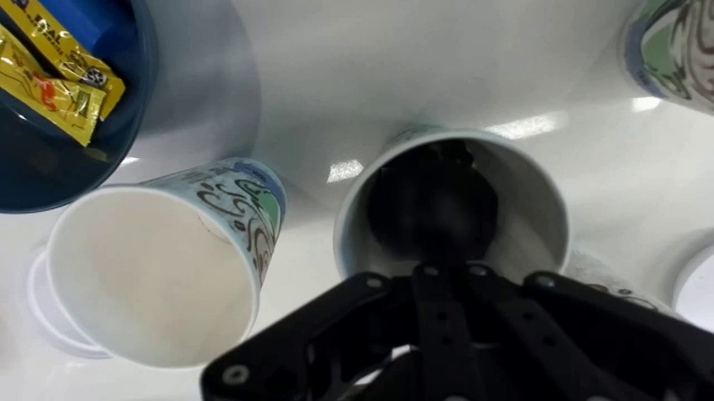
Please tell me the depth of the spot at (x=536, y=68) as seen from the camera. 23.5cm.
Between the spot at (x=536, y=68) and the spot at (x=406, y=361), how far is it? 20.4cm.
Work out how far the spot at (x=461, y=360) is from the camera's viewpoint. 8.1cm.
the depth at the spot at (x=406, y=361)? 9.1cm.
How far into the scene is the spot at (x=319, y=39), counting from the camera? 23.6cm.
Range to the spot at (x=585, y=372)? 7.7cm.
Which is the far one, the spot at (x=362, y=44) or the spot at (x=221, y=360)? The spot at (x=362, y=44).
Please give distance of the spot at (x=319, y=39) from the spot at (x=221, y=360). 19.5cm.
